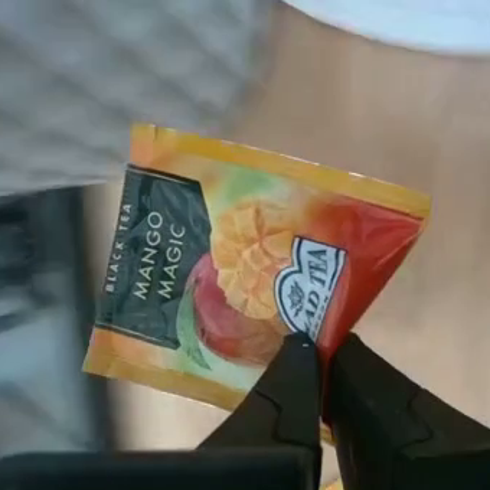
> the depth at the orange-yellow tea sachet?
Seen from the camera, the orange-yellow tea sachet lies at a depth of 10.4 centimetres.
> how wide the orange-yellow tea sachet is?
The real width of the orange-yellow tea sachet is roughly 6.3 centimetres.
